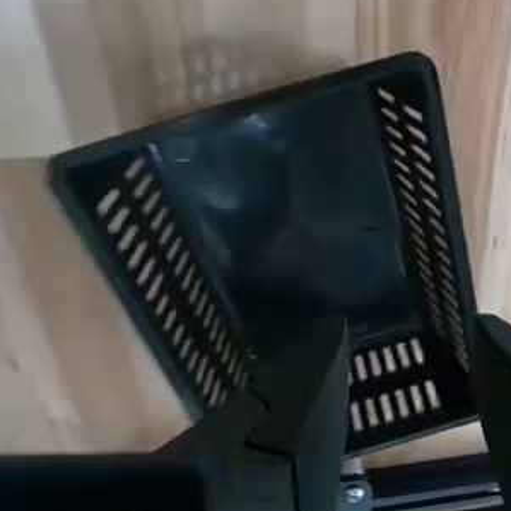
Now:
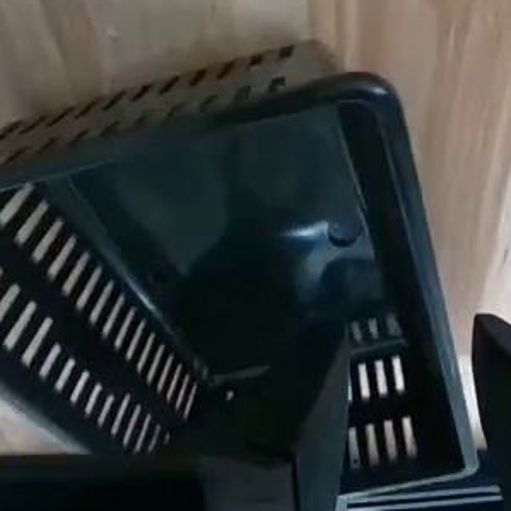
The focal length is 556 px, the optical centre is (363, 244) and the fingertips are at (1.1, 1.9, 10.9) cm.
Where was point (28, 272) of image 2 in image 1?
[150, 234]
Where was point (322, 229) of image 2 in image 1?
[355, 217]
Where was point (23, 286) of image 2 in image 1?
[148, 243]
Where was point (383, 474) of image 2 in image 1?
[416, 419]
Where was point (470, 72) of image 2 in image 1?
[463, 93]
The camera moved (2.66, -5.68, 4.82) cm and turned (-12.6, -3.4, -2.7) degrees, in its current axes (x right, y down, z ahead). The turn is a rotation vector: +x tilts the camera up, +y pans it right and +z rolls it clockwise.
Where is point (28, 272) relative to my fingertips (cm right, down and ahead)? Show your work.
Match in image 1: (150, 234)
Lens distortion: small
With the camera's turn undone = (150, 234) rotated by (12.6, 3.4, 2.7) degrees = (185, 101)
Shift in y = 101 − 272 = -171 px
Pixels from centre = 101 − 244 = -143 px
Depth = (focal length × move down − pixels from centre × move ahead) ÷ shift = (556 × (-5.68) − (-143) × 4.82) ÷ (-171) = (-3158.08 − (-689.26)) ÷ (-171) = -2468.82 ÷ (-171) = 14.4 cm
Right of the camera = (x − centre x) × depth ÷ focal length = (28 − 363) × 14.4 ÷ 556 = -8.7 cm
Down from the camera = (y − centre y) × depth ÷ focal length = (272 − 244) × 14.4 ÷ 556 = 0.7 cm
From the fingertips = (right, down, depth) − fingertips = (-8.7, 0.7, 14.4) − (1.1, 1.9, 10.9) = (-9.8, -1.2, 3.5) cm
Between the fingers? no
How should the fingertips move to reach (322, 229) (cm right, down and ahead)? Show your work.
Match in image 1: (355, 217)
Lens distortion: small
With the camera's turn undone = (355, 217) rotated by (12.6, 3.4, 2.7) degrees = (393, 91)
Shift in y = 91 − 229 = -138 px
Pixels from centre = 91 − 244 = -153 px
Depth = (focal length × move down − pixels from centre × move ahead) ÷ shift = (556 × (-5.68) − (-153) × 4.82) ÷ (-138) = (-3158.08 − (-737.46)) ÷ (-138) = -2420.62 ÷ (-138) = 17.5 cm
Right of the camera = (x − centre x) × depth ÷ focal length = (322 − 363) × 17.5 ÷ 556 = -1.3 cm
Down from the camera = (y − centre y) × depth ÷ focal length = (229 − 244) × 17.5 ÷ 556 = -0.5 cm
From the fingertips = (right, down, depth) − fingertips = (-1.3, -0.5, 17.5) − (1.1, 1.9, 10.9) = (-2.4, -2.4, 6.6) cm
Between the fingers? no
